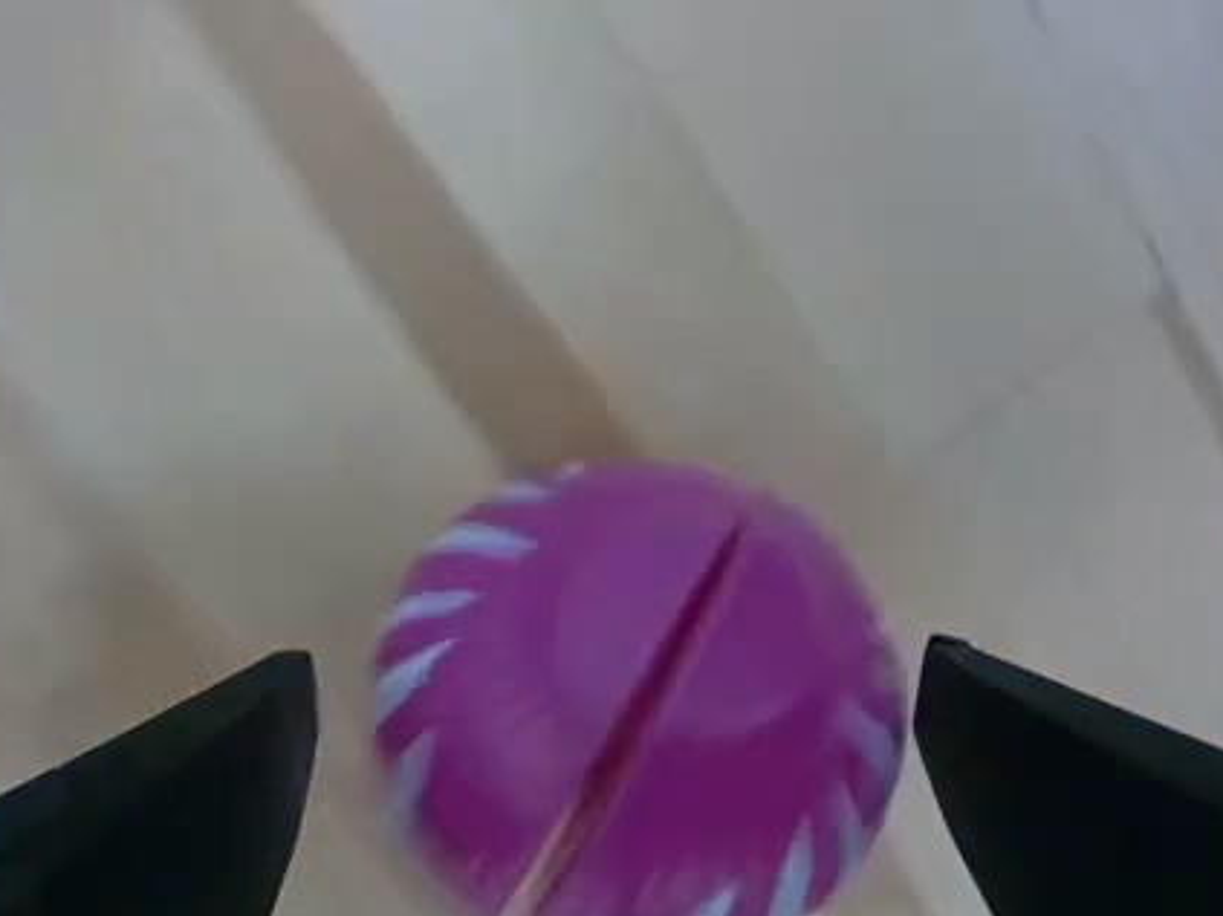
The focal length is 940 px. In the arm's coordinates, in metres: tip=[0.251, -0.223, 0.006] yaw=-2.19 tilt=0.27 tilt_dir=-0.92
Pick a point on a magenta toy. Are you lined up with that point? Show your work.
Magenta toy: at (640, 732)
Going straight down, the gripper lands at: (610, 687)
Error right in the picture ≈ -0.002 m
Error up in the picture ≈ 0.002 m
Picture right, in the arm's axes = (cos(yaw), sin(yaw)) = (cos(-2.19), sin(-2.19)) = (-0.580, -0.814)
Picture up, in the arm's axes = (-sin(yaw), cos(yaw)) = (0.814, -0.580)
Move = error right · picture right + error up · picture up = -0.002 · (-0.580, -0.814) + 0.002 · (0.814, -0.580) = (0.003, 0.000) m
Goal = tip + move = (0.251, -0.223) + (0.003, 0.000) = (0.254, -0.223) m
Distance to move = √(0.003² + 0.000²) = 0.003 m
Lined up (within 0.02 m)? 0.003 < 0.02, so yes
